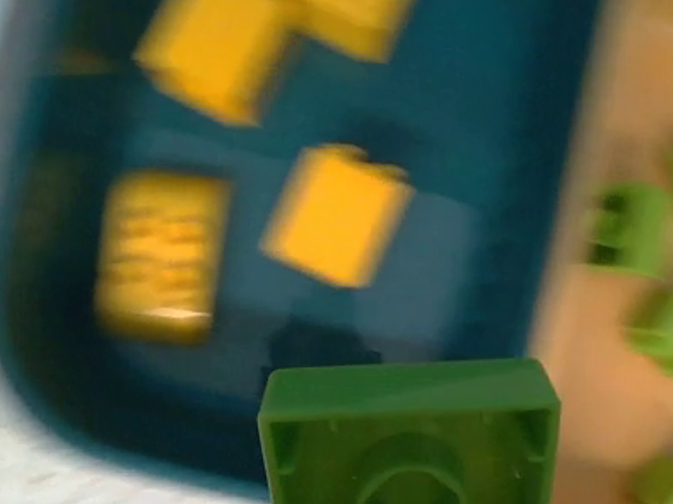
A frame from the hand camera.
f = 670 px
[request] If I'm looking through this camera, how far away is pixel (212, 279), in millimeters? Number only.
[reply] 259
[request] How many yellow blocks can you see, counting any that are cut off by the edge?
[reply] Four yellow blocks
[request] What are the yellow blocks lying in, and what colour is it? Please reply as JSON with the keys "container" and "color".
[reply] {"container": "tray", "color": "dark teal"}
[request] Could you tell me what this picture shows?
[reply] A green toy brick is seen up close above a dark teal container with yellow toy bricks in it, with more green pieces on a tan surface to the right.
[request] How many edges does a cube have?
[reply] Twelve edges
